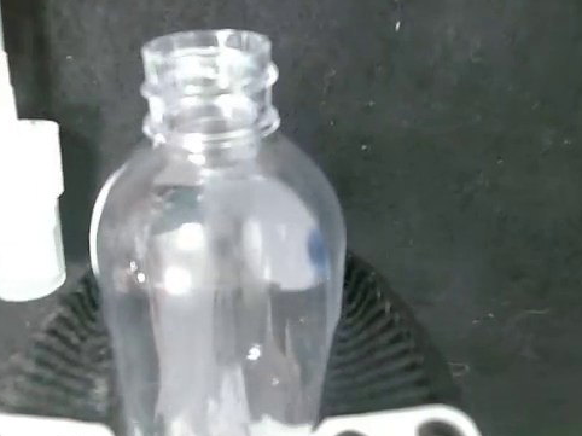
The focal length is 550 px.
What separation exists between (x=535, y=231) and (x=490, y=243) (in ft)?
0.041

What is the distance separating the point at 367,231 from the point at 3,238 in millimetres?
93

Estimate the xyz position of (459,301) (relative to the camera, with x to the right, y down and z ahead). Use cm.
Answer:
(4.8, 2.4, 16.4)

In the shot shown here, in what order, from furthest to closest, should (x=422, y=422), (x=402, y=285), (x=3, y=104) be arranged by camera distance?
(x=402, y=285) → (x=3, y=104) → (x=422, y=422)

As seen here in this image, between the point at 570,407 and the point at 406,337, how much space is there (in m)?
0.110

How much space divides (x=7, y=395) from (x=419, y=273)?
0.111 m

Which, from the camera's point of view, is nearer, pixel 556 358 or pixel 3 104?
pixel 3 104

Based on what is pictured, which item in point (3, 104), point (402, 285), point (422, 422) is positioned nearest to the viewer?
point (422, 422)

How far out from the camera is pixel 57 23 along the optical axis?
126 millimetres

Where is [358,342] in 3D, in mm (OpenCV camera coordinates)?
(12, 22, 102)

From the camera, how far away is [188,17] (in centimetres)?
12.9

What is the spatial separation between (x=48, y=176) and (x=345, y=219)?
0.077 metres

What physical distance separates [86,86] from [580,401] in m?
0.173

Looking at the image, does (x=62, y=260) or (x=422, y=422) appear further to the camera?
(x=62, y=260)

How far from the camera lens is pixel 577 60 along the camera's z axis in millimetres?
143

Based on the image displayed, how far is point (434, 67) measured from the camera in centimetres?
13.9

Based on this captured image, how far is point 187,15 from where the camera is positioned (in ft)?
0.422

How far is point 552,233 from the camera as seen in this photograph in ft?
0.522

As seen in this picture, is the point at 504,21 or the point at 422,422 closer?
the point at 422,422

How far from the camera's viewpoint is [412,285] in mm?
161

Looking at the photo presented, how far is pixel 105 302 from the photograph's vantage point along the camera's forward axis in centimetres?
10.4

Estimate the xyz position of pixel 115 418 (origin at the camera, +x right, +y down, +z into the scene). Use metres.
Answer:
(-0.027, 0.031, 0.085)

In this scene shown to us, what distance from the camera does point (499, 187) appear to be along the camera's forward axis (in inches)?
5.99
